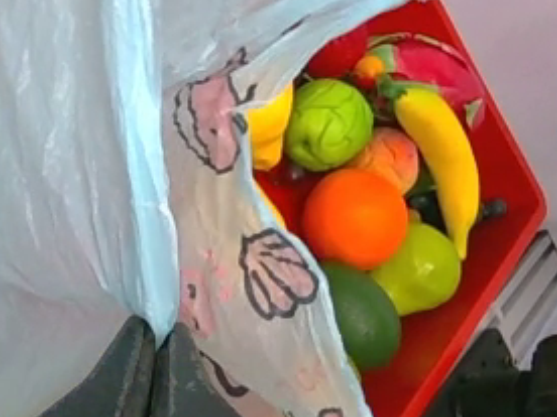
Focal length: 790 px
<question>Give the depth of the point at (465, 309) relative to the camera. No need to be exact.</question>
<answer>About 63 cm</answer>
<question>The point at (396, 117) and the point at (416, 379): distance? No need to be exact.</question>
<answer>About 20 cm</answer>
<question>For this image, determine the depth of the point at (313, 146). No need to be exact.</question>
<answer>About 59 cm</answer>
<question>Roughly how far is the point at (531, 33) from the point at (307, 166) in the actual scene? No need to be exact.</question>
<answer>About 36 cm</answer>
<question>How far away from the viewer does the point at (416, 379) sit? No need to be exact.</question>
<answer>About 56 cm</answer>
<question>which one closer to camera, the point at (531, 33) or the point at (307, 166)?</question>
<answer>The point at (307, 166)</answer>
